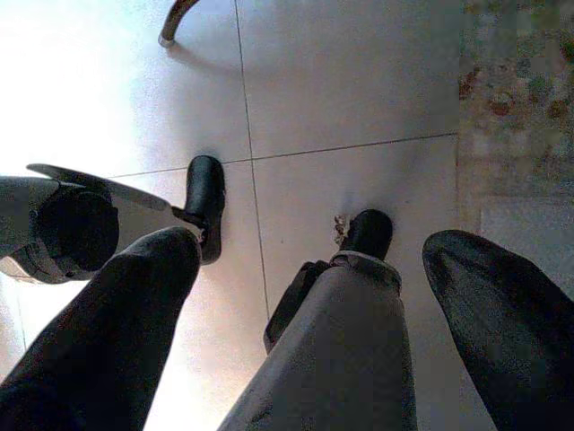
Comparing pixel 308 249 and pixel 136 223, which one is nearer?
pixel 136 223

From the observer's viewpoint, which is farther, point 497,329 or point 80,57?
point 80,57

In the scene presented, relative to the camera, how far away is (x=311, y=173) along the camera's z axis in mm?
608

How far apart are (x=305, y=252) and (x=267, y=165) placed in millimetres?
162

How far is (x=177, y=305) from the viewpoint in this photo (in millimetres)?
87

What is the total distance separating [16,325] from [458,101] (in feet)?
3.127

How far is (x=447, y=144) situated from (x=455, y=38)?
158mm

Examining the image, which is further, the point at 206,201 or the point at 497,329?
the point at 206,201

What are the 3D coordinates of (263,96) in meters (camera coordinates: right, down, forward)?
(-0.040, -0.190, 0.602)

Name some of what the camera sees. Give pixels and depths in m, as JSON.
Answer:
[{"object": "tiled floor", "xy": [340, 81], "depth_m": 0.578}]

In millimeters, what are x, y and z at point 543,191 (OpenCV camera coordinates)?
(387, -29, 547)

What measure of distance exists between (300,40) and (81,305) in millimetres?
591

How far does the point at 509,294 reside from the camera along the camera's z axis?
69mm

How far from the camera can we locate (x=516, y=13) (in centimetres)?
53.1

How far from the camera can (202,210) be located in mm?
591

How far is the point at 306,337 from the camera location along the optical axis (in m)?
0.157

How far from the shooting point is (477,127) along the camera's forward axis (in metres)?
0.559

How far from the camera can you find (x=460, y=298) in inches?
3.31
